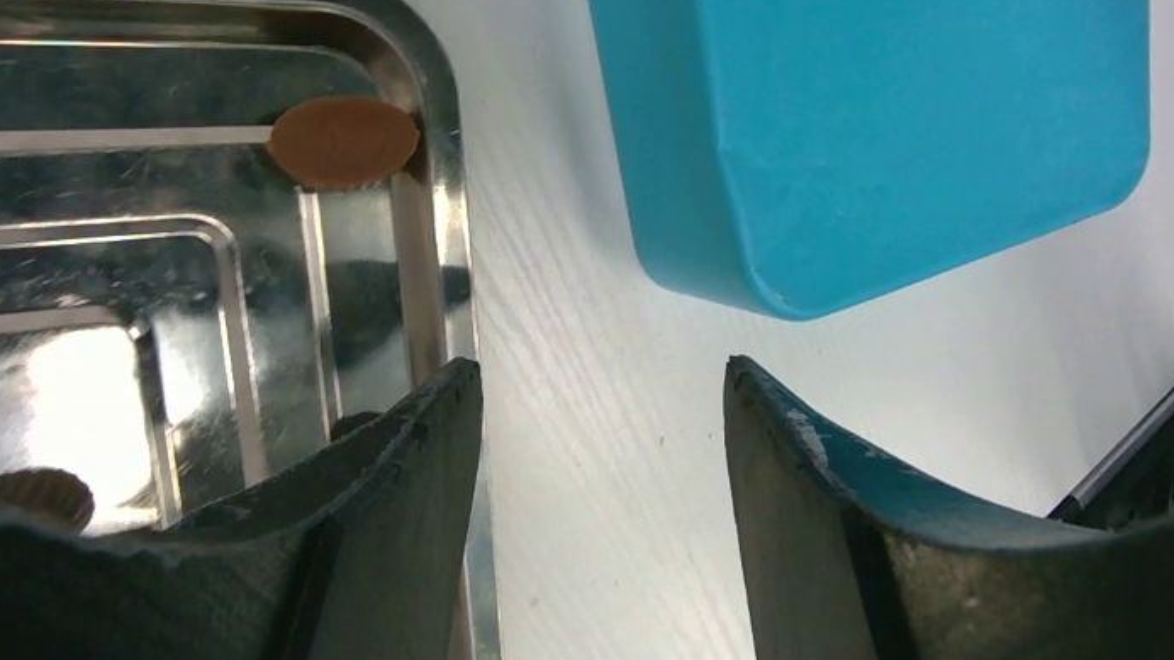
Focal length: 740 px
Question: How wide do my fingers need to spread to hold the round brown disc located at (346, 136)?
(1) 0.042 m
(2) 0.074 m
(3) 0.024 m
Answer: 3

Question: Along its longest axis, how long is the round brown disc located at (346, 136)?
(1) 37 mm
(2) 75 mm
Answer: 1

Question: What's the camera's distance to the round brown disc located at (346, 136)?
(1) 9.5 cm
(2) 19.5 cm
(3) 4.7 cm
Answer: 2

